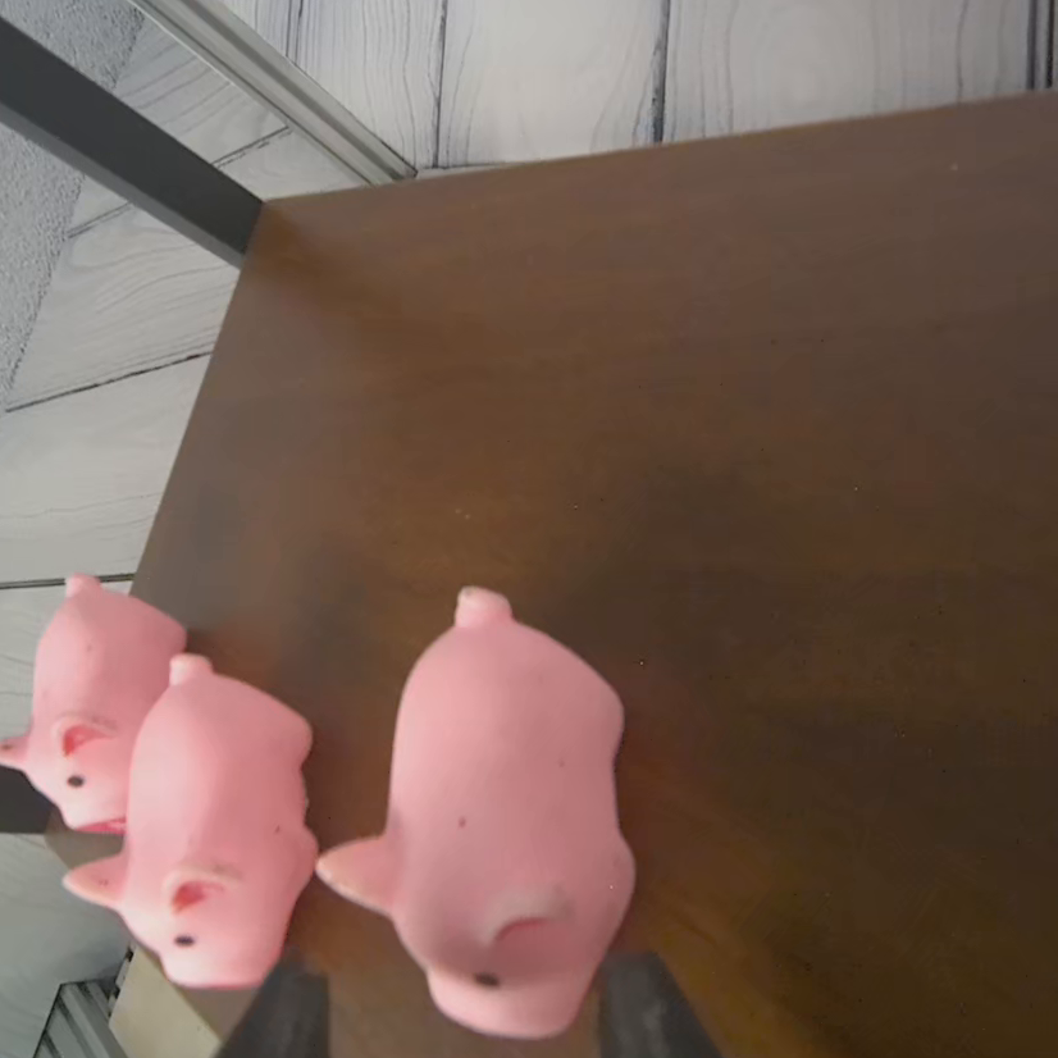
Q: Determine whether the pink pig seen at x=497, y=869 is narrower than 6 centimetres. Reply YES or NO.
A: YES
